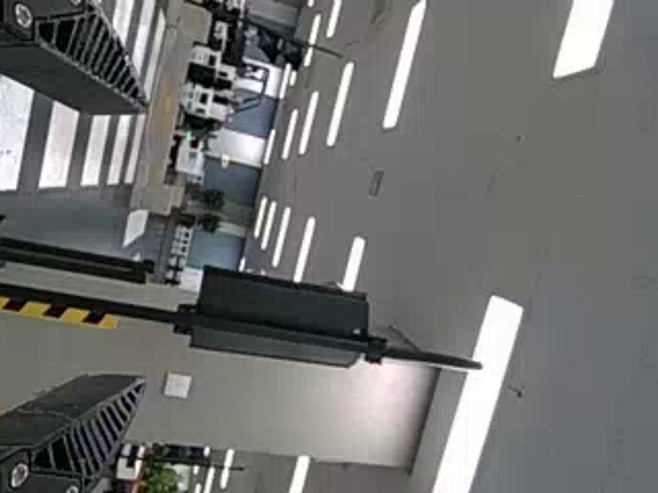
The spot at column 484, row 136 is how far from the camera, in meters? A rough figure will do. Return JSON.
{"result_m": 2.78}

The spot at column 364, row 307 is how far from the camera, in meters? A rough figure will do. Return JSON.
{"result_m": 1.86}

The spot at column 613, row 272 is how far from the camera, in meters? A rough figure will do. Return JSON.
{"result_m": 1.76}

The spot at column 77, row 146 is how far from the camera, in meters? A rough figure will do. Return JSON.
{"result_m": 3.28}

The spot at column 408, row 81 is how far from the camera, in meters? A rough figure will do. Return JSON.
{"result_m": 4.11}

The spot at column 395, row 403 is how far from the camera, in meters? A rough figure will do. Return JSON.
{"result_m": 2.68}

